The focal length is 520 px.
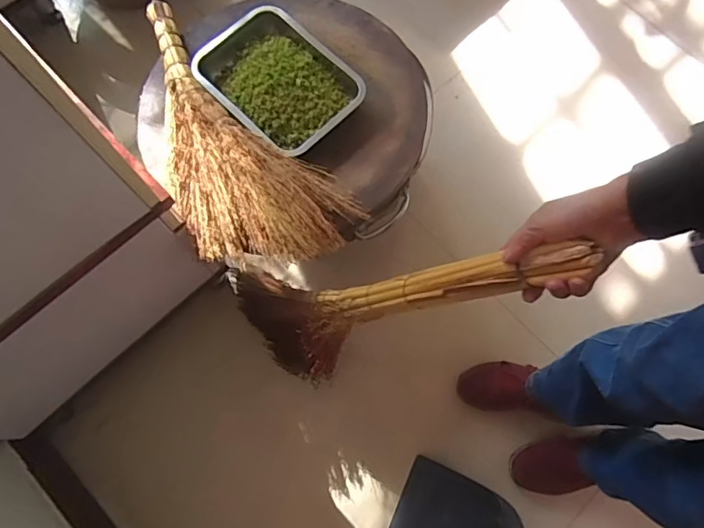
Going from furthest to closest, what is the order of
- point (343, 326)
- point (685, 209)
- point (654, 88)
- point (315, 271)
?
point (654, 88), point (315, 271), point (343, 326), point (685, 209)

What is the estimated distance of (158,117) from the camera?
0.88 metres

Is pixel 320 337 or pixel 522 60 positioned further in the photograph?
pixel 522 60

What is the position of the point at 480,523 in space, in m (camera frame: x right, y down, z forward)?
(0.236, 0.474, 0.947)

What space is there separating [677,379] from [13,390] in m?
0.94

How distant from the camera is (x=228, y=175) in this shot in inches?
31.07

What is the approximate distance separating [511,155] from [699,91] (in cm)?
52.0

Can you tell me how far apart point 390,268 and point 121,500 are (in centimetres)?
67.6

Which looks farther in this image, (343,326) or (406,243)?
(406,243)

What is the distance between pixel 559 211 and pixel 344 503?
29.08 inches

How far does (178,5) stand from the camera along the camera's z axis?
1275mm

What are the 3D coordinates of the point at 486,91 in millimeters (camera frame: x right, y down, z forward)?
(333, -425, 1259)

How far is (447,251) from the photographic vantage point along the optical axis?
3.629ft

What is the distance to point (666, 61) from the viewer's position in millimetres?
1247

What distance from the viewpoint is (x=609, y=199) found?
407 mm

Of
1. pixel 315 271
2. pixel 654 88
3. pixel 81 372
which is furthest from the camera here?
pixel 654 88

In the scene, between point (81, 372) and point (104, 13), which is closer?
point (81, 372)

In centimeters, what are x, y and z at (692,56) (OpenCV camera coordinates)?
(84.8, -51.7, 124.6)

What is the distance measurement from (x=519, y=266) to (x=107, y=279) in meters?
0.70

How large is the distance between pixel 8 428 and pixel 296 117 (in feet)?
2.22

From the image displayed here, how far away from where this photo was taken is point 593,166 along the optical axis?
1160mm

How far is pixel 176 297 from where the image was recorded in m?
0.96

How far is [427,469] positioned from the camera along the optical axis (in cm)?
98.8
